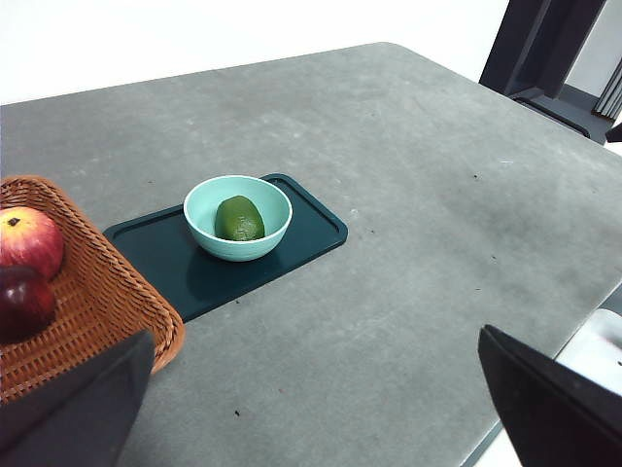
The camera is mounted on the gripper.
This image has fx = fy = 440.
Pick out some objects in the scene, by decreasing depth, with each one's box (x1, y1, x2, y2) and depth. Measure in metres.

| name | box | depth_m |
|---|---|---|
| mint green bowl | [184, 175, 293, 262] | 0.524 |
| dark green tray | [104, 174, 348, 322] | 0.516 |
| green avocado | [215, 196, 265, 241] | 0.508 |
| brown woven basket | [0, 175, 185, 402] | 0.421 |
| red apple | [0, 207, 63, 279] | 0.403 |
| red apple | [0, 266, 55, 342] | 0.372 |

